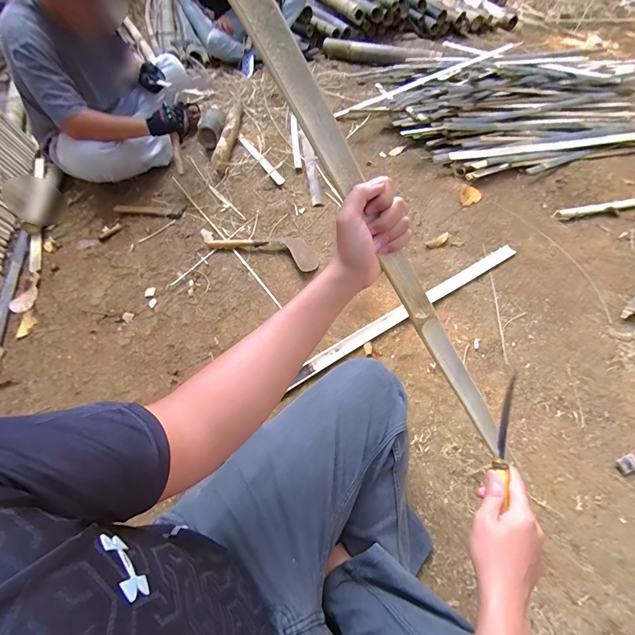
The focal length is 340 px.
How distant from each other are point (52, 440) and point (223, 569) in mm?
236

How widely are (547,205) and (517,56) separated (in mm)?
981

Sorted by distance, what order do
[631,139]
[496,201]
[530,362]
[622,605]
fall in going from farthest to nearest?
[631,139] > [496,201] > [530,362] > [622,605]

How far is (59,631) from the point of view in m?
0.163

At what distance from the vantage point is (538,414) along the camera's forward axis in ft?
2.581

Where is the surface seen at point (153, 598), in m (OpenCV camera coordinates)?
(-0.107, 0.183, 0.221)

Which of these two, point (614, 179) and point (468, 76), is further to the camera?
point (468, 76)

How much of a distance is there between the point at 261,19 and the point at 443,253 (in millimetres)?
929

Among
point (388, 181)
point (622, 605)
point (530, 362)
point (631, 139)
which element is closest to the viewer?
point (388, 181)

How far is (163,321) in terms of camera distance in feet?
3.262

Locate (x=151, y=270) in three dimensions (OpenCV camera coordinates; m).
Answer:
(-0.545, -0.154, 1.118)

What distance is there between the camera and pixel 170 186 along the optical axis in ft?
4.582

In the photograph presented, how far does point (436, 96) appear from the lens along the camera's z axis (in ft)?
4.885

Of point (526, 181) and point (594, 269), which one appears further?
point (526, 181)

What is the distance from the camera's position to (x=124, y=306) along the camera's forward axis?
103.9 centimetres

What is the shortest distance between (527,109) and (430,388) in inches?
55.42

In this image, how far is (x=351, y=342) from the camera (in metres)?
0.897

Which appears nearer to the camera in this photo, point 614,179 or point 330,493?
point 330,493

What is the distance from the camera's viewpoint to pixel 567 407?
2.580 feet

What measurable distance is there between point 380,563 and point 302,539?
0.460 ft

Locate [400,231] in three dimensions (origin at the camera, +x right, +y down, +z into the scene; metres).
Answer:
(0.095, -0.099, 0.391)

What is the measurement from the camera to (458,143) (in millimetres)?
1373

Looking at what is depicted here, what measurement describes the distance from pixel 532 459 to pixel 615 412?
0.238 metres
